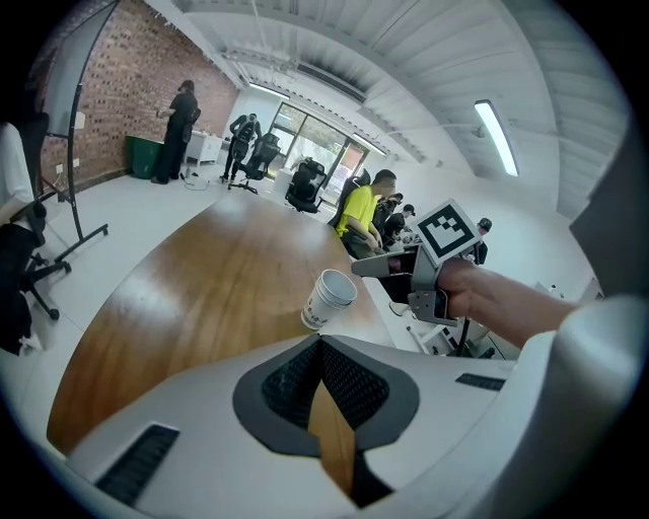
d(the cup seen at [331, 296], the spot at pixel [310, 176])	2.6 metres
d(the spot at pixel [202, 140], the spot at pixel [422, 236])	4.4 metres
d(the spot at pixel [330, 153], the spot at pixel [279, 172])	2.0 metres
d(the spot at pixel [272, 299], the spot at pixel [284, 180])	4.3 metres
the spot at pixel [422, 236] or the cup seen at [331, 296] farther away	the cup seen at [331, 296]
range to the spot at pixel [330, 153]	4.6 metres
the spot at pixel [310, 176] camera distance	2.4 metres
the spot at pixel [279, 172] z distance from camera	3.8 metres
